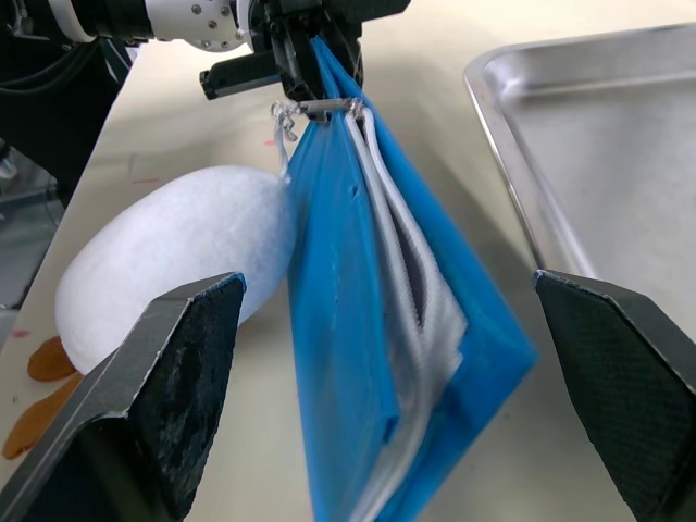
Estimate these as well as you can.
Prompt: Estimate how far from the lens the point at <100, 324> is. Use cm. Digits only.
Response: 12.5

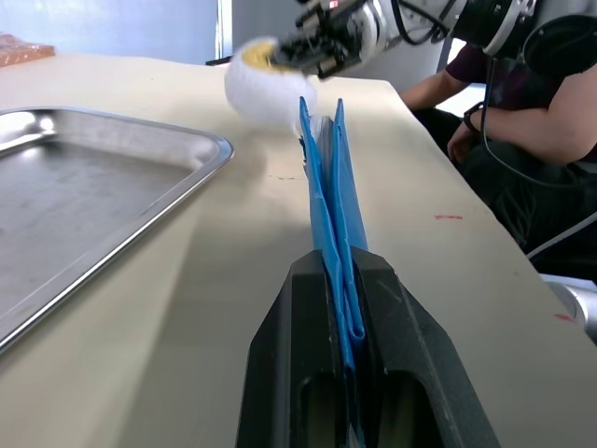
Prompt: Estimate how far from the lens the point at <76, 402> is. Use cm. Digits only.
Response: 12.4

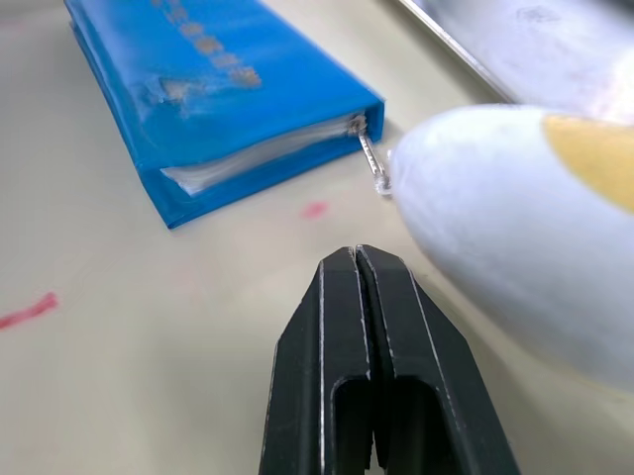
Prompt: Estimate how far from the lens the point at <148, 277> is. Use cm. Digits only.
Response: 11.3

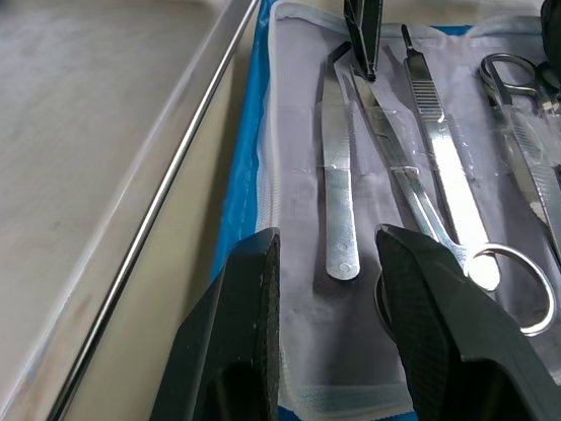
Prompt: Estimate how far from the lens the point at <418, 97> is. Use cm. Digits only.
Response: 14.7

